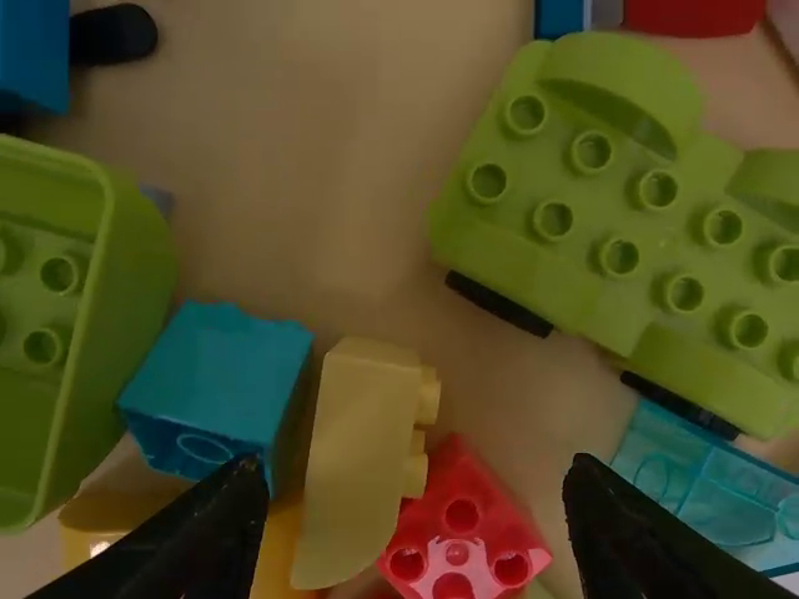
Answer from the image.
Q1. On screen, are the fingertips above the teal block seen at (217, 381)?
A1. Nope.

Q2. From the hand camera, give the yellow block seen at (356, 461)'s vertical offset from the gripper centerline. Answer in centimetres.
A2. The yellow block seen at (356, 461) is 0.1 cm up.

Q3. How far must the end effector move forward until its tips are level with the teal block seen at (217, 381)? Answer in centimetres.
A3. 1.9 cm ahead.

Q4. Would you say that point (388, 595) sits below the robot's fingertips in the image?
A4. Yep.

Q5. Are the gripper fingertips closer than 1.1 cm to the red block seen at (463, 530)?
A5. nope

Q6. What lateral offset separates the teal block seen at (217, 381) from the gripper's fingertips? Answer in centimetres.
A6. Roughly 4.3 cm to the left for the teal block seen at (217, 381).

